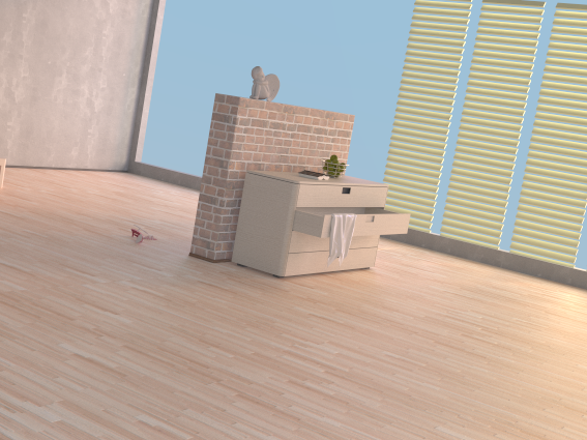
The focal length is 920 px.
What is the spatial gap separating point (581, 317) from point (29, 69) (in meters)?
5.57

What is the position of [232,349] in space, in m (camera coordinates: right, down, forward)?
(-0.26, 0.55, 3.96)

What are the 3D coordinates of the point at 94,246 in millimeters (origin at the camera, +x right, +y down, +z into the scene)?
(-1231, 167, 5646)

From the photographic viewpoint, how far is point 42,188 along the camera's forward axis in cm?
776

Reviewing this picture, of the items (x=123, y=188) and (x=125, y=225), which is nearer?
(x=125, y=225)

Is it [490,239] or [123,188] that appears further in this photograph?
[123,188]

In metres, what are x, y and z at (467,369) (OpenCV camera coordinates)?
(0.80, 0.69, 4.33)

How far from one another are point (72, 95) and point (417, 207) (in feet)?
12.2

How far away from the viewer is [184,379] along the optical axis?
3.45m

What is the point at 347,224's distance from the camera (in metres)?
5.73

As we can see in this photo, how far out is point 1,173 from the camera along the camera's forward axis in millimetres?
7392

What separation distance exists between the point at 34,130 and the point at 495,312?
518 cm

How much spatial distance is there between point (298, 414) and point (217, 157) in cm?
275

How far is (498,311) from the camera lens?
586 cm

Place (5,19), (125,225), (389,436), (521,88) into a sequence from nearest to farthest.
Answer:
(389,436)
(125,225)
(521,88)
(5,19)

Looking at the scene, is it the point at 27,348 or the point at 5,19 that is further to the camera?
the point at 5,19

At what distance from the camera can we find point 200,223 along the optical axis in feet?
19.2

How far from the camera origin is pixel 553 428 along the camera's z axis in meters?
3.67

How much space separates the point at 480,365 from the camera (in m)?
4.43

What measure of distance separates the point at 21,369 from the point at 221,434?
79 centimetres

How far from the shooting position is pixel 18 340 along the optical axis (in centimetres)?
355

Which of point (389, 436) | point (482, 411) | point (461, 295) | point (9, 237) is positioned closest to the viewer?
point (389, 436)

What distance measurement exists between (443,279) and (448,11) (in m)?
2.62
